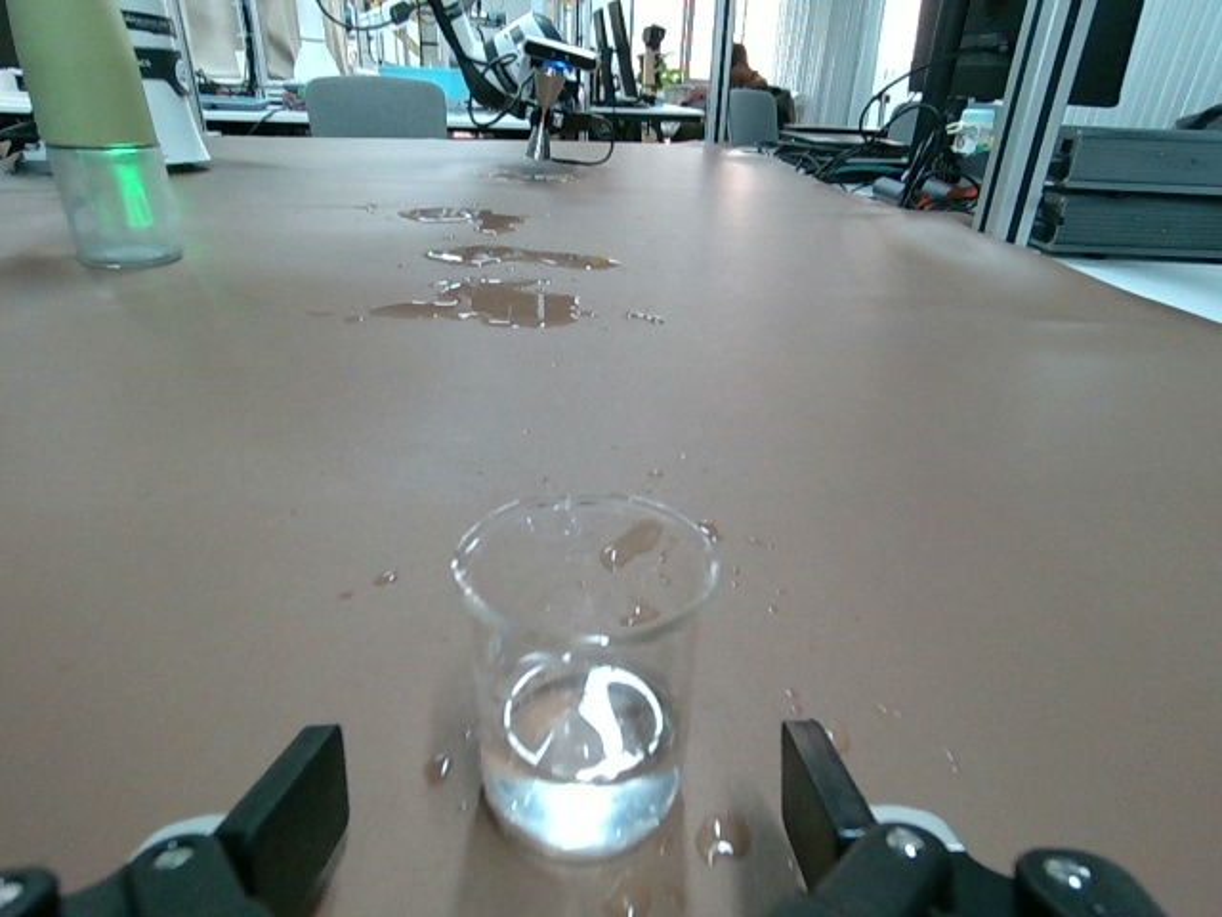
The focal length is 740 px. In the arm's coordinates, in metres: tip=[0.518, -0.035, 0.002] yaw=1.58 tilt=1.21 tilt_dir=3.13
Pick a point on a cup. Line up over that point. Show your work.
Cup: pixel (583, 591)
Going straight down, the gripper lands at: (565, 774)
Error right in the image ≈ 0.003 m
Error up in the image ≈ 0.069 m
Image right, in the arm's axes = (cos(yaw), sin(yaw)) = (cos(1.58), sin(1.58)) = (-0.009, 1.000)
Image up, in the arm's axes = (-sin(yaw), cos(yaw)) = (-1.000, -0.009)
Move = error right × image right + error up × image up = 0.003 × (-0.009, 1.000) + 0.069 × (-1.000, -0.009) = (-0.069, 0.002) m
Target = tip + move = (0.518, -0.035) + (-0.069, 0.002) = (0.449, -0.033) m
Distance to move = √((-0.069)² + 0.002²) = 0.069 m
Lined up already (within 0.02 m)? 0.069 ≥ 0.02, so no
